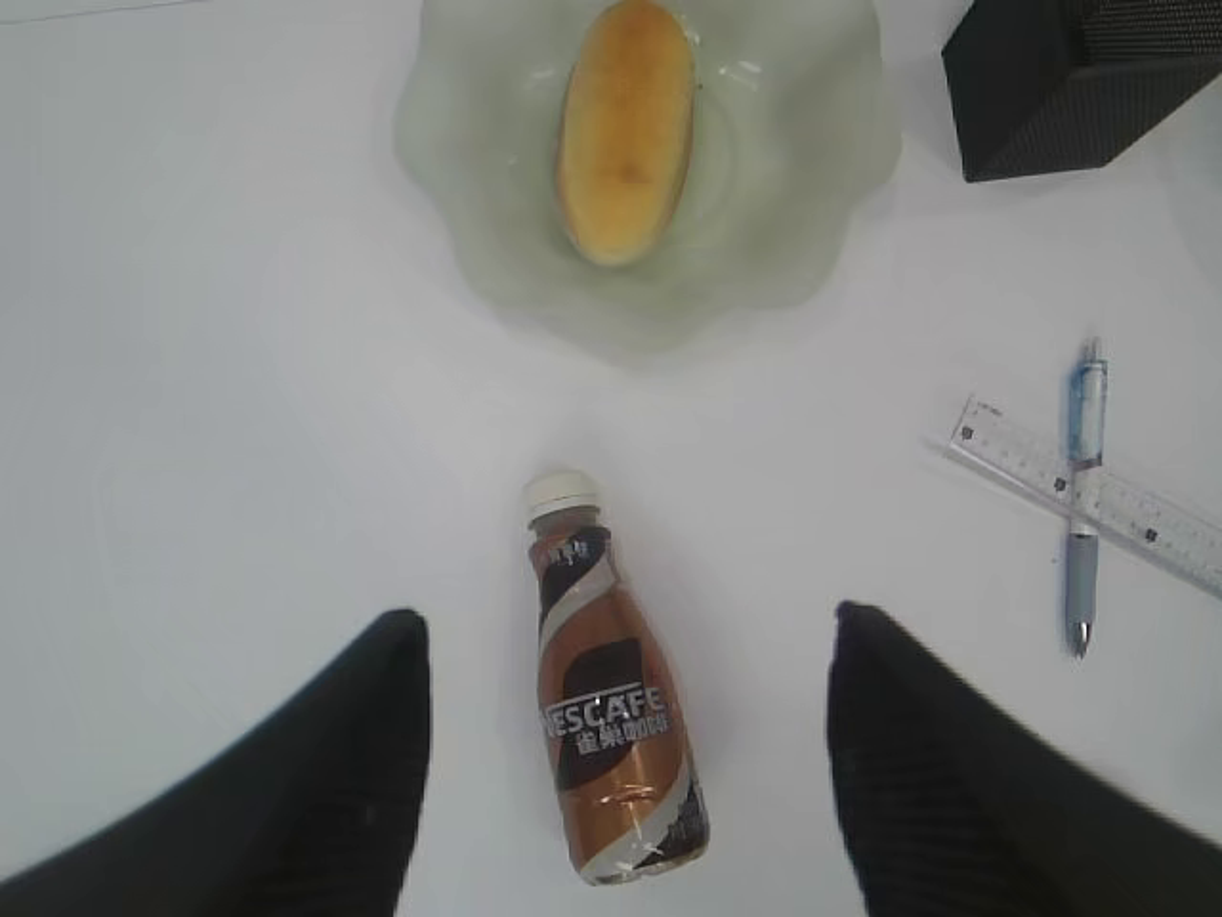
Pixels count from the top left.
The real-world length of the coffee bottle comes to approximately 16.4 centimeters.
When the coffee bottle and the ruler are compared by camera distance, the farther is the ruler.
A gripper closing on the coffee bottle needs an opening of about 5.5 centimeters.
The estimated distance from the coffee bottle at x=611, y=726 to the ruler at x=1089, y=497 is 24.6 centimeters.
